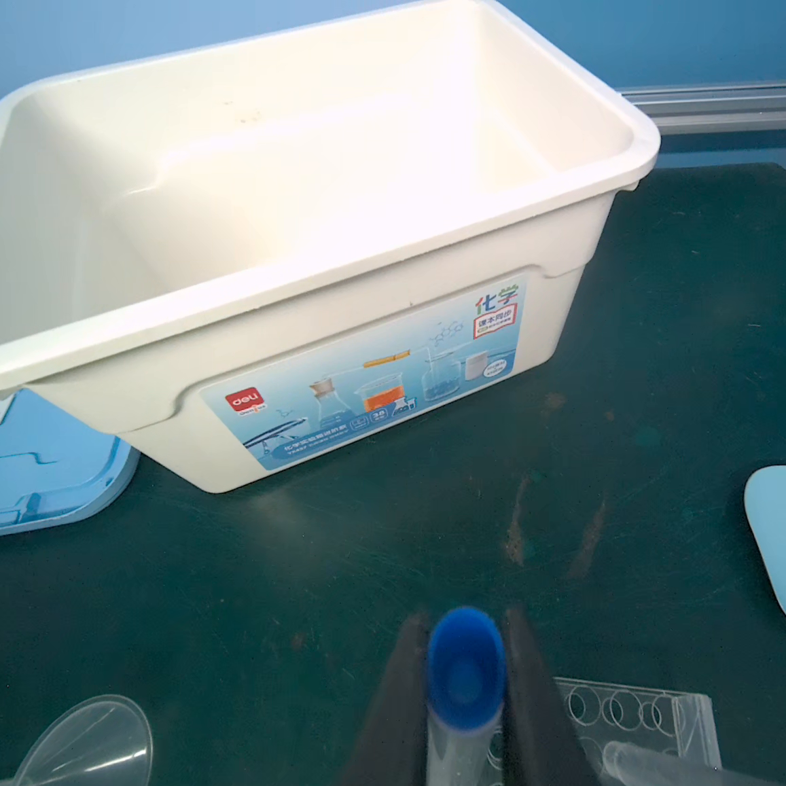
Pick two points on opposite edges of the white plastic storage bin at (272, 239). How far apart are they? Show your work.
Physical size: about 26.2 cm
Opposite edges: (243, 40), (327, 449)
Size in pixels = sqrt((327 - 243)^2 + (449 - 40)^2) = 418 px
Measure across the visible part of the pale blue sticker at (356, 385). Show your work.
Physical size: about 18.0 cm
Opposite edges: (231, 431), (519, 327)
Size in pixels = sqrt((519 - 231)^2 + (431 - 327)^2) = 306 px
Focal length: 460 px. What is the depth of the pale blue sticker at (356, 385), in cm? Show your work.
Distance from the camera = focal length * physical size / size in pixels = 460 * 18.0 / 306 = 27.1 cm
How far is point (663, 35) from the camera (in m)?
0.417
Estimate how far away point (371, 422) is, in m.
0.308
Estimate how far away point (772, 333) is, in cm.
37.7
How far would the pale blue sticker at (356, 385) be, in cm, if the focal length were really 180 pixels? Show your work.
Distance from the camera = focal length * physical size / size in pixels = 180 * 18.0 / 306 = 10.6 cm
